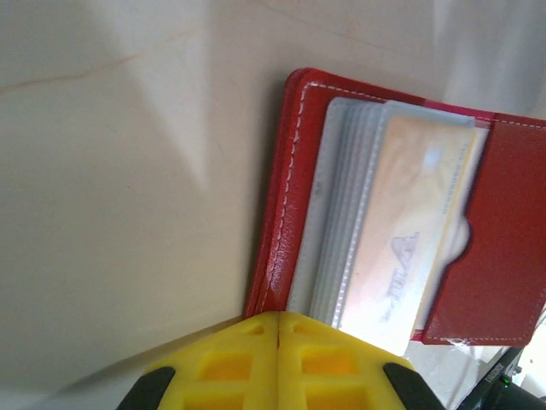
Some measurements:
### depth from camera for the sleeves at (409,248)
1) 0.11 meters
2) 0.49 meters
3) 0.23 meters
4) 0.05 meters
1

### Which is farther from the spot the photo was taken from, the spot at pixel (458,65) or the spot at pixel (220,13)?
1) the spot at pixel (458,65)
2) the spot at pixel (220,13)
1

### Which has more distance from the camera: the spot at pixel (491,308) or the spot at pixel (266,235)?
1) the spot at pixel (266,235)
2) the spot at pixel (491,308)
2

### Tell me if the spot at pixel (401,172) is nearer to the camera than 0.04 meters.
1) Yes
2) No
2

### The sleeves at (409,248) and the spot at pixel (189,342): distance?
1) 0.15 meters
2) 0.07 meters
2

### What's the camera depth reading for the spot at pixel (189,342)?
1) 0.08 meters
2) 0.16 meters
1

